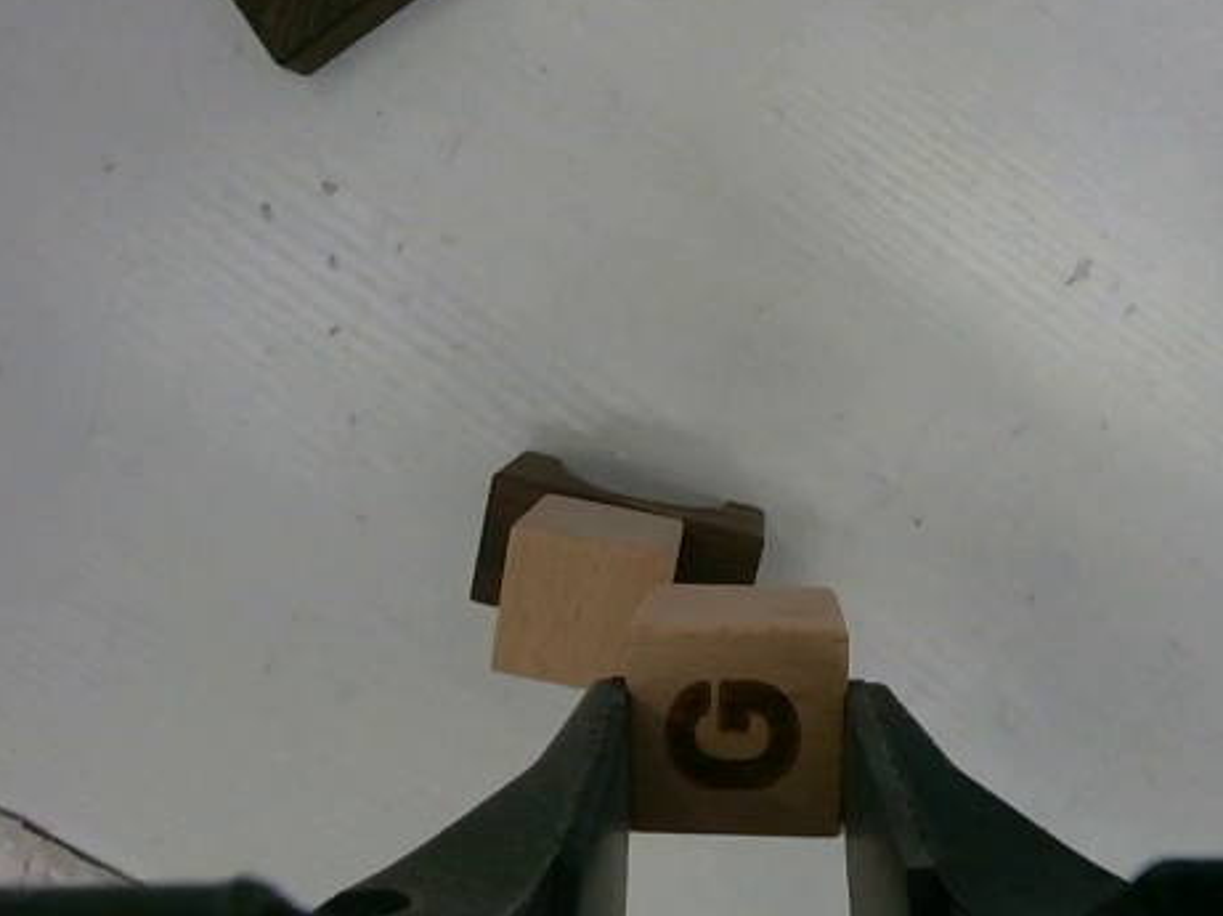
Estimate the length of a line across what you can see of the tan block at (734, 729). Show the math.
Real span: about 3.4 cm
Edges: (731, 831), (739, 587)
Apparent span = sqrt((739 - 731)^2 + (831 - 587)^2) = 244 px
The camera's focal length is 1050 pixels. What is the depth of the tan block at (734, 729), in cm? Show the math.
Distance = focal length * real span / apparent span = 1050 * 3.4 / 244 = 14.6 cm
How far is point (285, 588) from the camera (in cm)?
24.4
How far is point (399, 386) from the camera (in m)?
0.231
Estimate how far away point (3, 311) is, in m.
0.228
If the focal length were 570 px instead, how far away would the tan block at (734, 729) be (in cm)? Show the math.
Distance = focal length * real span / apparent span = 570 * 3.4 / 244 = 7.9 cm
